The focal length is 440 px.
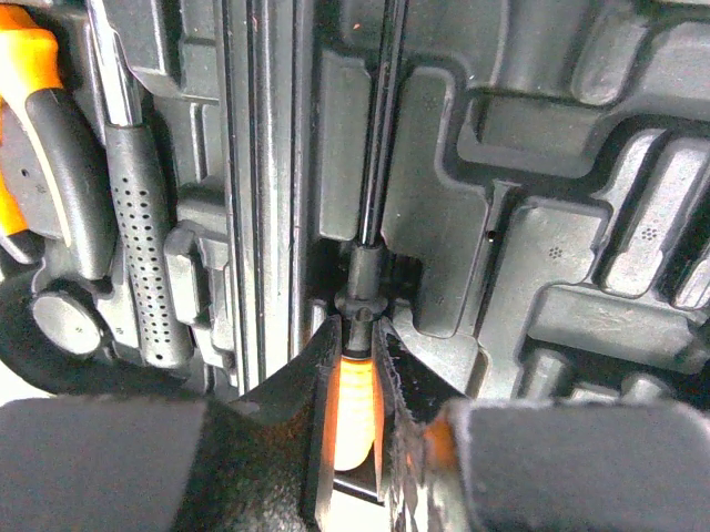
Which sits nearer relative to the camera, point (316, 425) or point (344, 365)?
point (316, 425)

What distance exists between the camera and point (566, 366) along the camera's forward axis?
142 millimetres

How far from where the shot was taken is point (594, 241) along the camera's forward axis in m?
0.11

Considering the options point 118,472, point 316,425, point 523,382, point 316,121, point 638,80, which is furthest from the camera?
point 523,382

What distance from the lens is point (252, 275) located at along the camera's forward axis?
149 mm

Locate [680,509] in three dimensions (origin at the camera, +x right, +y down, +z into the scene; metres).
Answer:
(0.022, 0.016, 0.029)

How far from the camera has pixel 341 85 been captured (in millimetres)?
113

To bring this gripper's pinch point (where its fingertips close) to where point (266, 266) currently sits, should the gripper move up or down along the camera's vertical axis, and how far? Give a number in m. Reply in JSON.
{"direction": "up", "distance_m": 0.020}

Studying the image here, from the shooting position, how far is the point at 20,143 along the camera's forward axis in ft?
0.56

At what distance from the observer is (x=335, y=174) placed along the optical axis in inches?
5.00

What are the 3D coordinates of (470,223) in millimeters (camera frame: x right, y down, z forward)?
(30, -13, 118)

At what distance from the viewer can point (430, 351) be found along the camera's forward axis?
150 millimetres

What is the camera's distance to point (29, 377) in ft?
0.77

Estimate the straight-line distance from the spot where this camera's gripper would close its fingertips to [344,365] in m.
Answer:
0.02

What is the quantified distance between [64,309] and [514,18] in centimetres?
23.5

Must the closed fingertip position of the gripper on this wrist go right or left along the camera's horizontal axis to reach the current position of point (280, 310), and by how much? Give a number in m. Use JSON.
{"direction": "left", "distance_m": 0.027}

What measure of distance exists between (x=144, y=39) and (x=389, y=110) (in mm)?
74

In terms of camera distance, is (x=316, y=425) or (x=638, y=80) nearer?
(x=316, y=425)

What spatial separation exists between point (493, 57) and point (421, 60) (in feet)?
0.06

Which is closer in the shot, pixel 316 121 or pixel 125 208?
pixel 316 121

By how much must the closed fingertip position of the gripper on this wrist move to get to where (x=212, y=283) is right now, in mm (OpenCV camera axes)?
(-61, -13, 32)

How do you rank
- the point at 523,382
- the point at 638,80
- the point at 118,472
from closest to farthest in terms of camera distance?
the point at 118,472 < the point at 638,80 < the point at 523,382

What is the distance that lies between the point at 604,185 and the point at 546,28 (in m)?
0.04

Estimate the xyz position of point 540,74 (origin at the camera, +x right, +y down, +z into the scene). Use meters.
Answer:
(0.044, -0.048, 0.104)

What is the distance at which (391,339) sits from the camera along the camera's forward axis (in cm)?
11.7

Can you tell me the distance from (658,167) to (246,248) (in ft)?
0.39

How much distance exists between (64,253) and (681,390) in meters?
0.26
